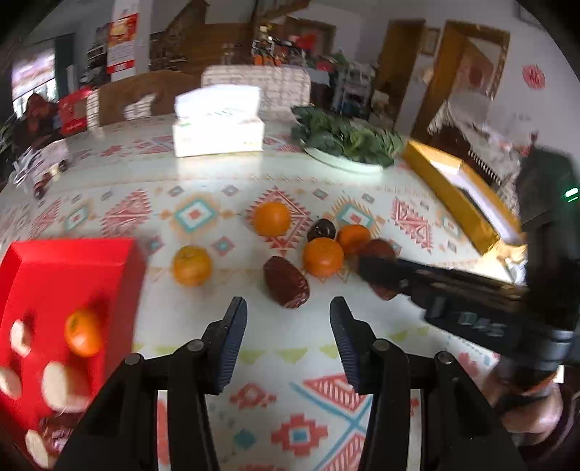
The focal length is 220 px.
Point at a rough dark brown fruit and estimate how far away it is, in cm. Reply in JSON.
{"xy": [289, 288], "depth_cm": 15.6}
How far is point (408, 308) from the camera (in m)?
0.182
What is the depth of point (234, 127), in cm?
28.9
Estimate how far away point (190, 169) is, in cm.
28.2
